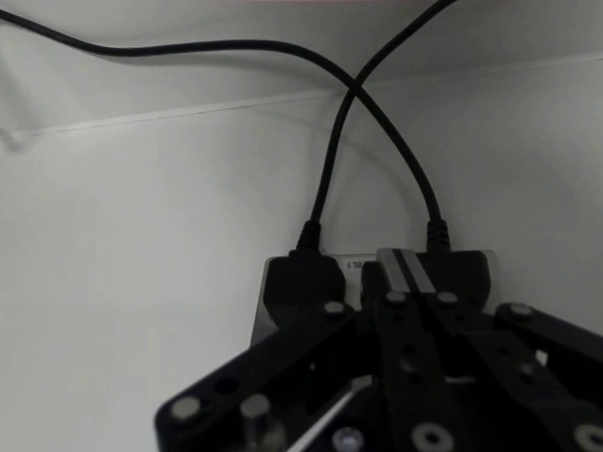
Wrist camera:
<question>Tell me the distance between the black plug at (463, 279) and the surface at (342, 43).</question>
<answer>About 0.205 m.</answer>
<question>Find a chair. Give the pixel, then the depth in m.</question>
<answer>There isn't a chair in this view.</answer>
